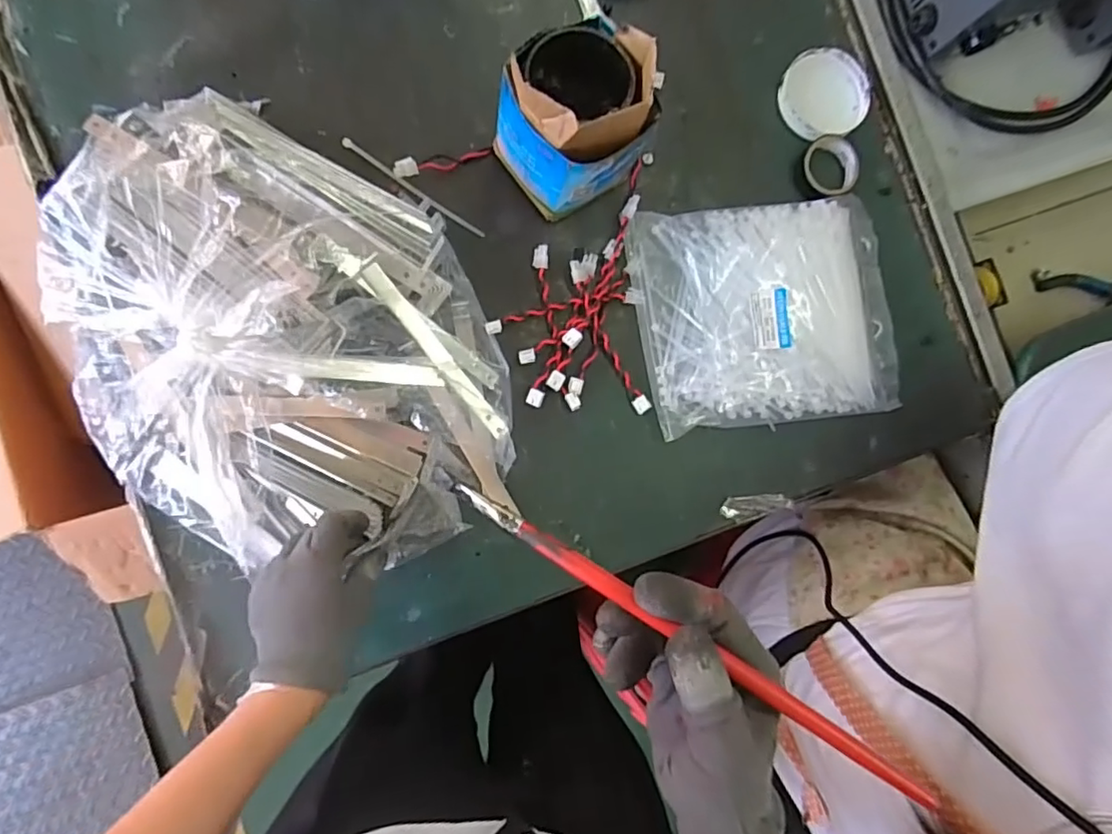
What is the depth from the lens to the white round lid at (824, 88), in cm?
58.6
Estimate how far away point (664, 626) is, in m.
0.27
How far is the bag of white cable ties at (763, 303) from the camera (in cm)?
55.6
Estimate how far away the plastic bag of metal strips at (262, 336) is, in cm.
46.8
